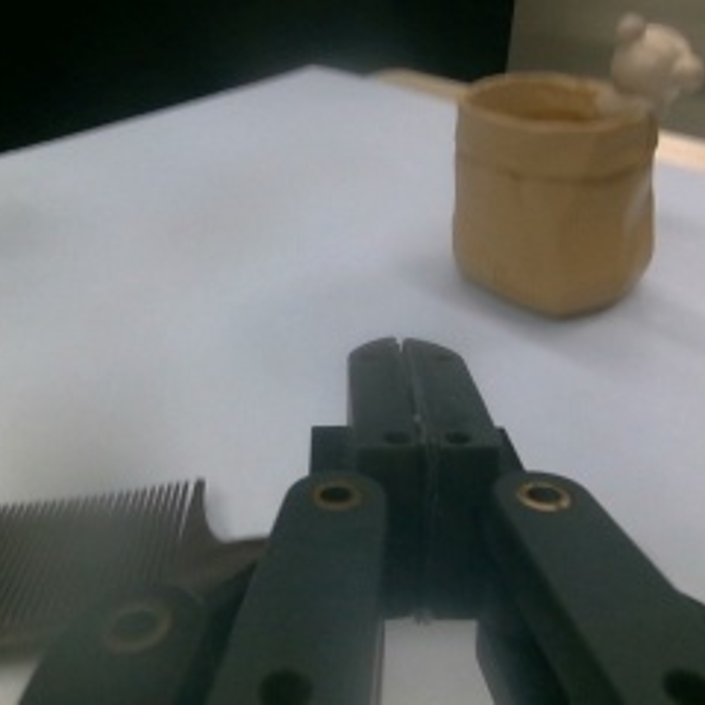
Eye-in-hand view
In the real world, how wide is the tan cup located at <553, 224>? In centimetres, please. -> Looks like 7 centimetres.
